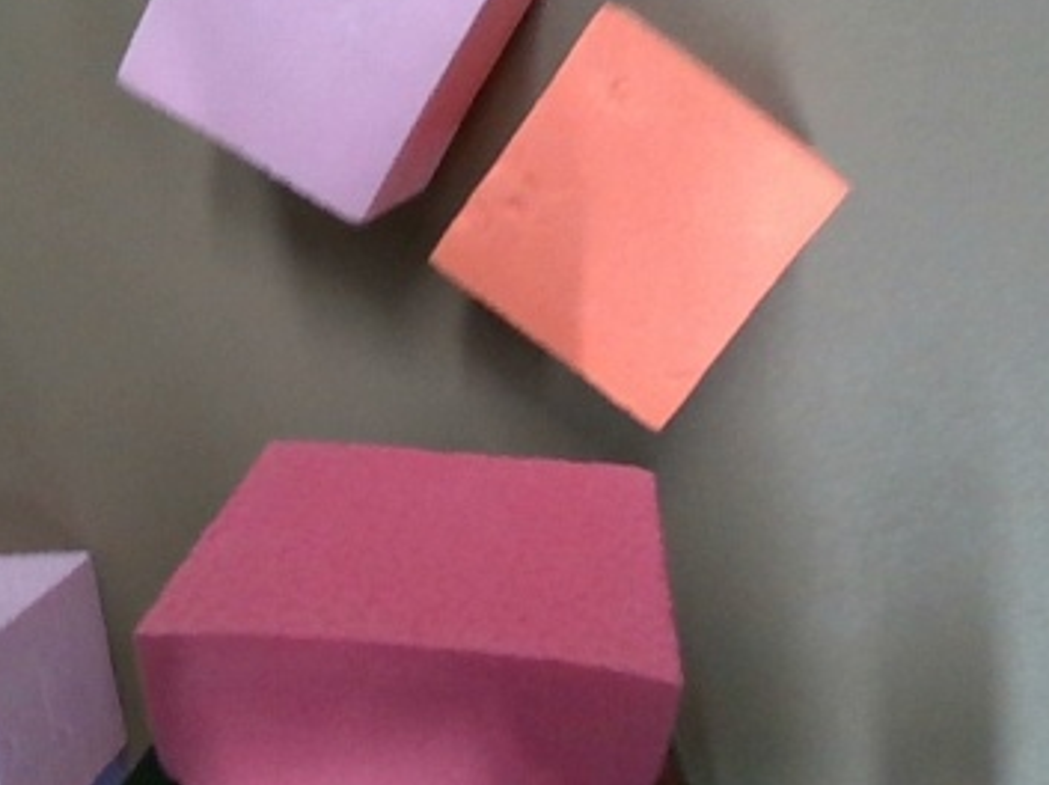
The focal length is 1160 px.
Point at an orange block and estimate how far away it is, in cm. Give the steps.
Location: (649, 203)
Edge pixels: (542, 344), (732, 89)
Span in pixels = sqrt((732 - 542)^2 + (344 - 89)^2) = 318 px
Actual span ≈ 6.2 cm
Depth = focal length * actual span / span in pixels = 1160 * 6.2 / 318 = 22.6 cm
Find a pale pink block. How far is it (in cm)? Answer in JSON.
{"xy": [325, 25], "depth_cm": 22.7}
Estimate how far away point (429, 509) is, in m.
0.152
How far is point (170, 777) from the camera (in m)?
0.132
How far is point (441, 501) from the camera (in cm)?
15.6
